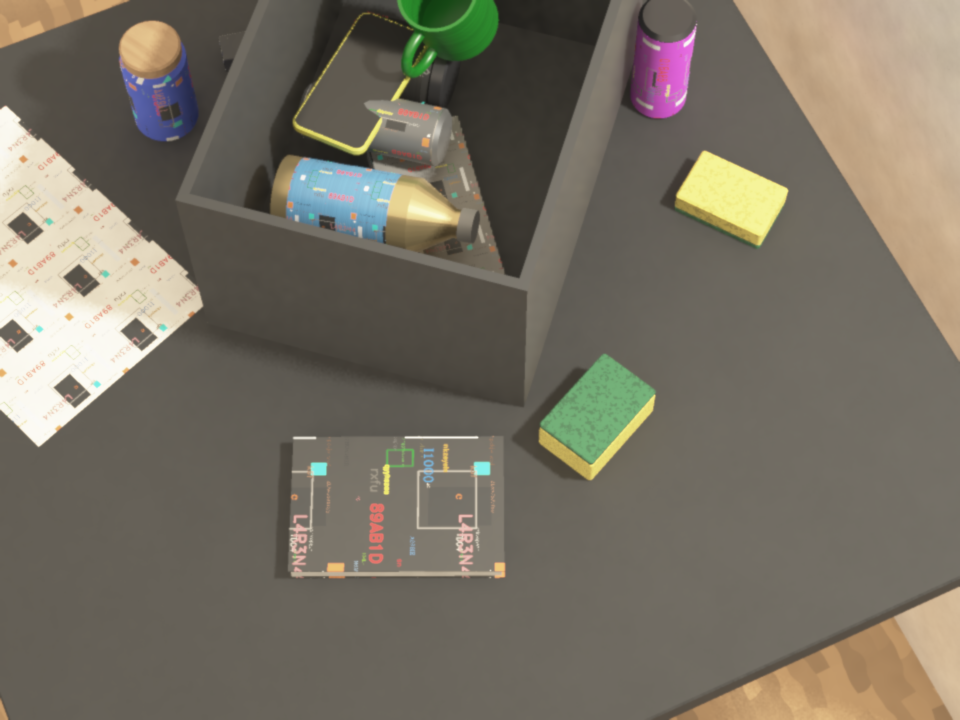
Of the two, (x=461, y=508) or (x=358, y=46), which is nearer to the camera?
(x=461, y=508)

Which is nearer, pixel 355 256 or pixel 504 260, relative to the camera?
pixel 355 256

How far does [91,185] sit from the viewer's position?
201.7cm

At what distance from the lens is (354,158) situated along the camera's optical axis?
2.025m

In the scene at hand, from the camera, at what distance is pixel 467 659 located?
5.932 ft

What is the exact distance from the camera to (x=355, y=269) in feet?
5.806

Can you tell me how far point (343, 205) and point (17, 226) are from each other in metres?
0.331

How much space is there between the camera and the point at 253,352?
193.8 cm

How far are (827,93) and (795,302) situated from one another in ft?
1.069

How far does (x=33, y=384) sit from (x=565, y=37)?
2.001 feet

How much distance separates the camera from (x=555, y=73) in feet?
6.780

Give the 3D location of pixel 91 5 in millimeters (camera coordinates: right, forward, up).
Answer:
(-554, 3054, 506)

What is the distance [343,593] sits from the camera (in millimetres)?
1835

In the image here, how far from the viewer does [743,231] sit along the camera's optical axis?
1967 millimetres

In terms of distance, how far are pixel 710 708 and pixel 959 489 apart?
0.790 m

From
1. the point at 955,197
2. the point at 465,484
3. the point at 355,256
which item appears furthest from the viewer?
the point at 955,197

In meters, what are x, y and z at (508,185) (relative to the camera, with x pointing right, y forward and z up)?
(0.027, 2.011, 0.164)
